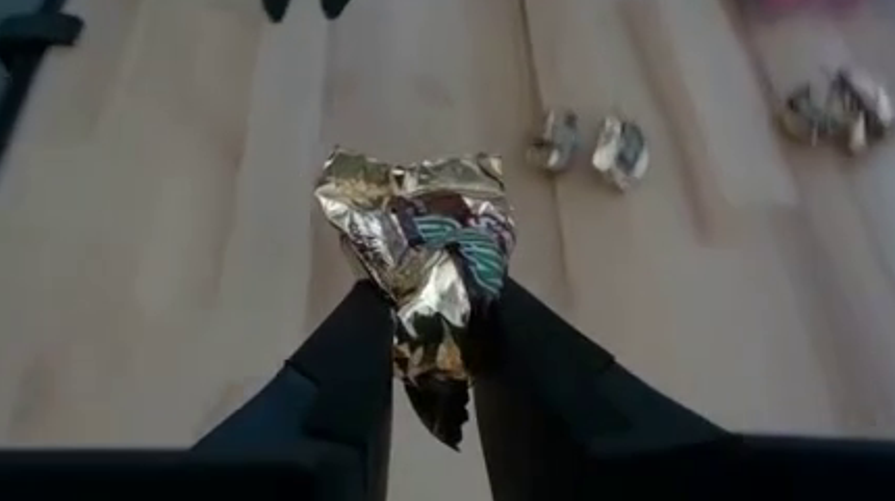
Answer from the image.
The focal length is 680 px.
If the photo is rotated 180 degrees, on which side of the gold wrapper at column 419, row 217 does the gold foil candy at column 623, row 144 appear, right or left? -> Left
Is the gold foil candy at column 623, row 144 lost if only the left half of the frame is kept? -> Yes
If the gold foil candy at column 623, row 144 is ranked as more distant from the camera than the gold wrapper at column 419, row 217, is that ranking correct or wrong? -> Correct
